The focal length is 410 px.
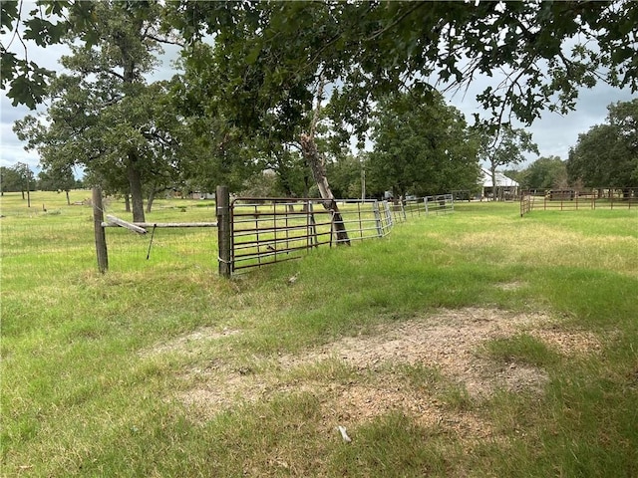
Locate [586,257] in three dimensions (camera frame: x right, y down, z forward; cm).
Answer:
(522, 36, 805)

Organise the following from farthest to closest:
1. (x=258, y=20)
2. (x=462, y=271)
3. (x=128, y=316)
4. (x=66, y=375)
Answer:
1. (x=462, y=271)
2. (x=128, y=316)
3. (x=66, y=375)
4. (x=258, y=20)

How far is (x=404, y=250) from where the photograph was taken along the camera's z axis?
9234 millimetres

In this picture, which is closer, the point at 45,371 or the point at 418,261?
the point at 45,371

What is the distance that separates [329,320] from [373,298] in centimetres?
93

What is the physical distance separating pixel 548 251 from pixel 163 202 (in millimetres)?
69955

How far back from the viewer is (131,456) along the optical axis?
7.80ft

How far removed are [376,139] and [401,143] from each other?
6.21 feet

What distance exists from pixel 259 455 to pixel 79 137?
17132 millimetres

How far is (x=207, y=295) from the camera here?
6.02 m

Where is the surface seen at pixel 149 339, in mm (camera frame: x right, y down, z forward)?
(-1794, 1057, 4355)

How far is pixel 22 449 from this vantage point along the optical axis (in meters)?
2.56

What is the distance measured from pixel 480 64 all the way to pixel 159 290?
17.2 feet

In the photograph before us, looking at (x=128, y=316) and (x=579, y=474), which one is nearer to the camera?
(x=579, y=474)

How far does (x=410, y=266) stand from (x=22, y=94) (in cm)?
612

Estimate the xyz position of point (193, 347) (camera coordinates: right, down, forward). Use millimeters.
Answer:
(-1242, 1074, 4098)

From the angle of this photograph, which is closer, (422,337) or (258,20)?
(258,20)

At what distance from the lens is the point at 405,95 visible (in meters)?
4.86

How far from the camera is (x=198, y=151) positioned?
17.9m

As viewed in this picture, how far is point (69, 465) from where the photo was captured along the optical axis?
2.35m

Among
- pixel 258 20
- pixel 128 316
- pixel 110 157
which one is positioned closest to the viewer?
pixel 258 20

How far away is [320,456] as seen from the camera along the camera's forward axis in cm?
229

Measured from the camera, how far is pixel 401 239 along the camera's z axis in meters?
11.2
